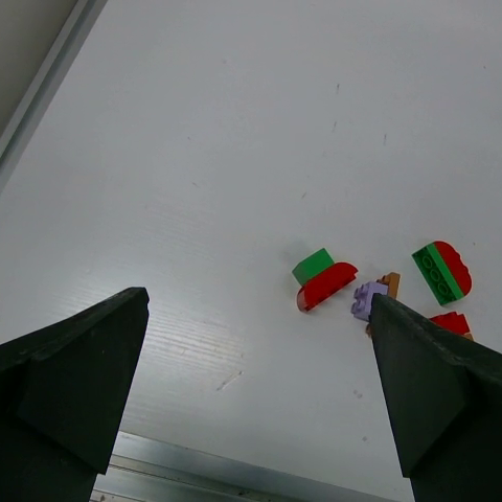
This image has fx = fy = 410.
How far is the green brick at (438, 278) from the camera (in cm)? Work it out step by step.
Real size ≈ 6.1 cm
Endpoints: (422, 249), (452, 301)
Size in pixels = sqrt((452 - 422)^2 + (301 - 249)^2) = 60 px
Depth = focal length * real size / size in pixels = 410 * 6.1 / 60 = 41.7 cm
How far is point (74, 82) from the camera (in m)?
0.445
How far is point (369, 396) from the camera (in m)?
0.397
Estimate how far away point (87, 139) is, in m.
0.427
